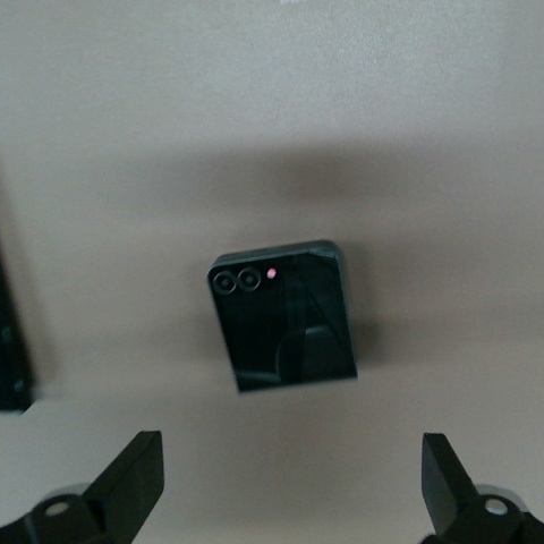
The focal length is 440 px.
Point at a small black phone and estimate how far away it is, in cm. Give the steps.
Location: (280, 303)
Edges: (220, 323), (346, 307)
Apparent span = sqrt((346 - 220)^2 + (323 - 307)^2) = 127 px
Physical span: about 6.6 cm
Depth = focal length * physical span / apparent span = 440 * 6.6 / 127 = 22.9 cm
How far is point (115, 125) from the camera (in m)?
0.215
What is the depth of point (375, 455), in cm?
29.9
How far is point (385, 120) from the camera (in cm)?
21.4
